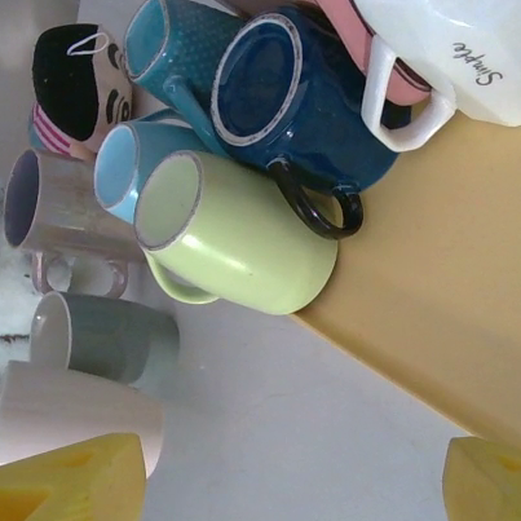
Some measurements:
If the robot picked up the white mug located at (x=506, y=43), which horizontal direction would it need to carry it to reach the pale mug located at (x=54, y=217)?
Left.
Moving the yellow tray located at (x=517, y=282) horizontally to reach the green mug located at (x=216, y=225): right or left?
Left.
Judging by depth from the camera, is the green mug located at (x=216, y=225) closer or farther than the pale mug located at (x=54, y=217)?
Closer.
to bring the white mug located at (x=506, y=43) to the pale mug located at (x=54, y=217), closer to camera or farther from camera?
Farther.
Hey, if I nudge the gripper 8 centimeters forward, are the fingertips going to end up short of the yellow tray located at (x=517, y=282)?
Yes.
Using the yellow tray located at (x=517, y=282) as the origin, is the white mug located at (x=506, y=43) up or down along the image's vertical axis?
Up.
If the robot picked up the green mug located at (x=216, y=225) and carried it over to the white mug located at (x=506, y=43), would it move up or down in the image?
Up.
